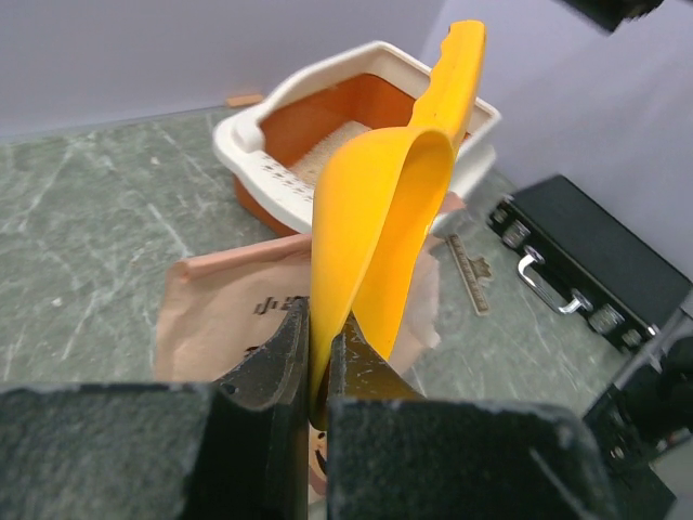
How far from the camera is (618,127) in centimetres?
71.0

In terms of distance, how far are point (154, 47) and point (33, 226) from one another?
0.309 metres

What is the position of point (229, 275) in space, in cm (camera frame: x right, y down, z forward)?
(-5.3, 0.6, 19.5)

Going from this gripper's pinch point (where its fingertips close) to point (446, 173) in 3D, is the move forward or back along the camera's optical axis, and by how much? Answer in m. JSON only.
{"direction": "forward", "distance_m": 0.032}

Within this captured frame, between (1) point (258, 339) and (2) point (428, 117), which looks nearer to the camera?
(2) point (428, 117)

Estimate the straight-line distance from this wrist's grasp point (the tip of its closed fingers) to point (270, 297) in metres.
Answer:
0.082

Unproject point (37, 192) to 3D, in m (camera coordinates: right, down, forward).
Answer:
(-0.382, -0.088, 0.521)

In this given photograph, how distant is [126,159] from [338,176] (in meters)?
0.554

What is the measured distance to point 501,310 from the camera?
2.022 ft

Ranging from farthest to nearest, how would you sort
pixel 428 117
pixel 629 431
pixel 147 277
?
pixel 629 431 → pixel 147 277 → pixel 428 117

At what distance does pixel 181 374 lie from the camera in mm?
221

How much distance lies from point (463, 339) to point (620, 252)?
0.336m

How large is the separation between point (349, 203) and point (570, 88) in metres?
0.784

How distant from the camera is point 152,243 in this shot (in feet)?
1.710

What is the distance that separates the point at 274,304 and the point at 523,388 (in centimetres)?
43.1

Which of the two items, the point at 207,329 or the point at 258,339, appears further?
the point at 258,339

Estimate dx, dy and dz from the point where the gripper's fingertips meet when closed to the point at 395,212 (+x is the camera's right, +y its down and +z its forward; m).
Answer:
(0.028, -0.039, 0.032)

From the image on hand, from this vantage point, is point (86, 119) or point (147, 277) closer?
point (147, 277)

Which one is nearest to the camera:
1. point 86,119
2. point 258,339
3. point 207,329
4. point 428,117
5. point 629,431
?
point 428,117

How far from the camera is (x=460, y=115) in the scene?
182mm

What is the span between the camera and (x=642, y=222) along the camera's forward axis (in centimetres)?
73.2

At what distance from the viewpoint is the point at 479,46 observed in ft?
0.700

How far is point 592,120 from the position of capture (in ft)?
2.416

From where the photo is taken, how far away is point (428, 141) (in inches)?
6.37

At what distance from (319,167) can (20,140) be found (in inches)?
16.29

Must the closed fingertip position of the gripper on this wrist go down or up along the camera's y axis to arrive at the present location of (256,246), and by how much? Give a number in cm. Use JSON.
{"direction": "up", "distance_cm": 2.5}

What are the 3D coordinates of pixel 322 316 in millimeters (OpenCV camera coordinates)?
(-6, 15, 120)
